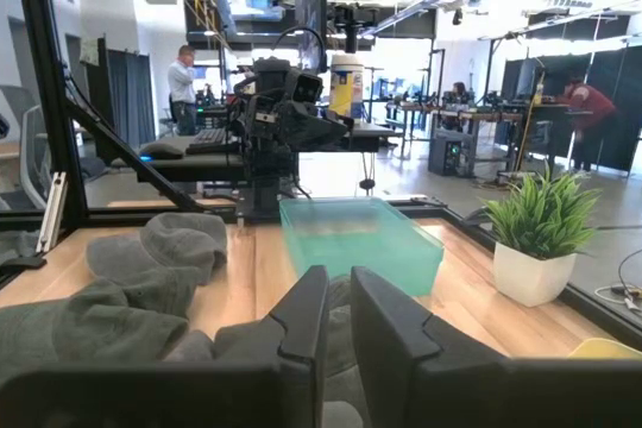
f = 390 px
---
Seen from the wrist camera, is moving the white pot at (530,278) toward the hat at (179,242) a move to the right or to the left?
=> Left.
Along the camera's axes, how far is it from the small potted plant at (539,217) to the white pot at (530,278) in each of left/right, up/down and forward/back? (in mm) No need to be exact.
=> Left 1 millimeter, down 73 millimeters, forward 14 millimeters.
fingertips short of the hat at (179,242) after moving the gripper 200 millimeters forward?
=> Yes.
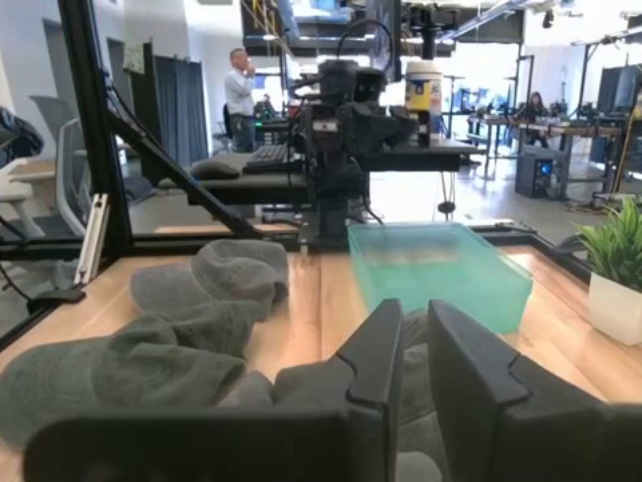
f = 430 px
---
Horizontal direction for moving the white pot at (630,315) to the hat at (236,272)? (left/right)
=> Left.
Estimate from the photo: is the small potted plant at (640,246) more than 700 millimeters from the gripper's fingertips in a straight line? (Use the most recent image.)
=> No.
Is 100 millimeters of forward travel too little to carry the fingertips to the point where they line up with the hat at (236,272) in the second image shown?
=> Yes.
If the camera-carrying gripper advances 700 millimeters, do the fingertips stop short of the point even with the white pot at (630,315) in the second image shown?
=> No.
